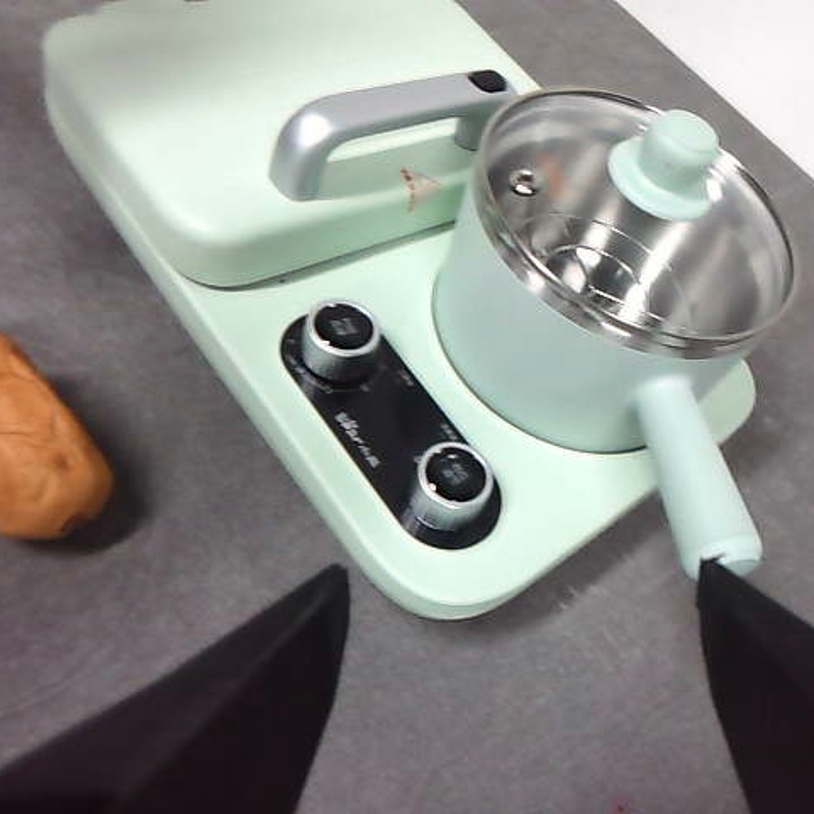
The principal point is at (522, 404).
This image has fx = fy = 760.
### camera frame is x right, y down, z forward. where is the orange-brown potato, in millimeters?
[-187, 27, 299]

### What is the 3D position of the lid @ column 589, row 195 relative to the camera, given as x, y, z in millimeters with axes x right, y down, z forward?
[34, -106, 388]

